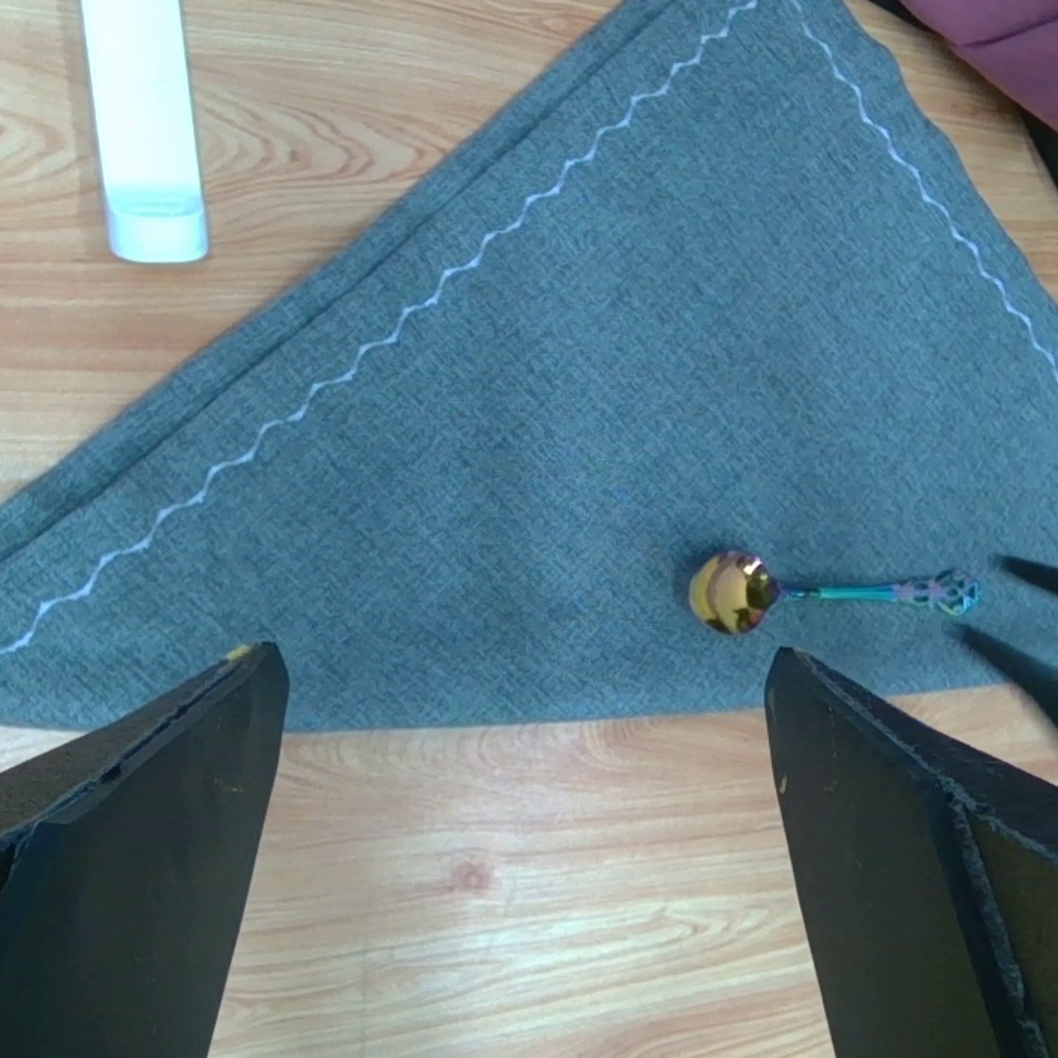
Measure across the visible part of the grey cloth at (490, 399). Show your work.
Physical span ~ 22.1 cm
Edges: (475, 135), (509, 720)
Span in the image = sqrt((509 - 475)**2 + (720 - 135)**2) = 586 px
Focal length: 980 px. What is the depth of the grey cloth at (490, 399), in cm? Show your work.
Depth = focal length * physical span / span in the image = 980 * 22.1 / 586 = 37.0 cm
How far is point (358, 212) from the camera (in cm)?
35.1
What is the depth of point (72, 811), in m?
0.083
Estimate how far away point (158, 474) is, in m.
0.322
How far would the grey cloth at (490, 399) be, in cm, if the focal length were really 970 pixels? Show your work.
Depth = focal length * physical span / span in the image = 970 * 22.1 / 586 = 36.6 cm
